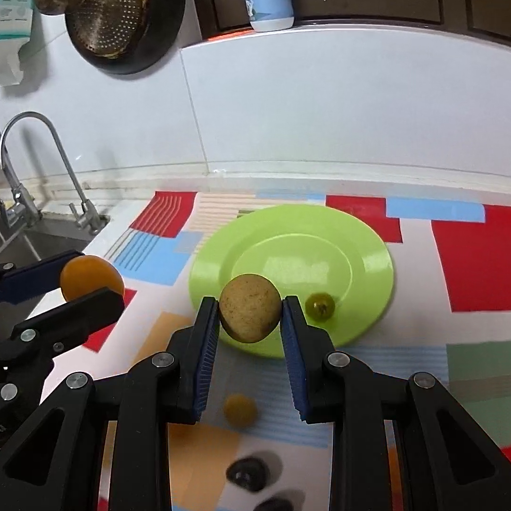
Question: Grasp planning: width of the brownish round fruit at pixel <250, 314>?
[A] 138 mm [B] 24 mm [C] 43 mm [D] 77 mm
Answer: [B]

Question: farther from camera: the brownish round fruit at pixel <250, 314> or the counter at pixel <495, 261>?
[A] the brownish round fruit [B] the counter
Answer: [B]

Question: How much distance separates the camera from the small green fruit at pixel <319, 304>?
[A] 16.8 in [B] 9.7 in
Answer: [B]

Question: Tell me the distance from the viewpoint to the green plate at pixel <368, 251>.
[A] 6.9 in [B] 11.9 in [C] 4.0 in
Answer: [B]

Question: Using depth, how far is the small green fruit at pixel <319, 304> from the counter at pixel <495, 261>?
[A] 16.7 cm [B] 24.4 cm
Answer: [B]

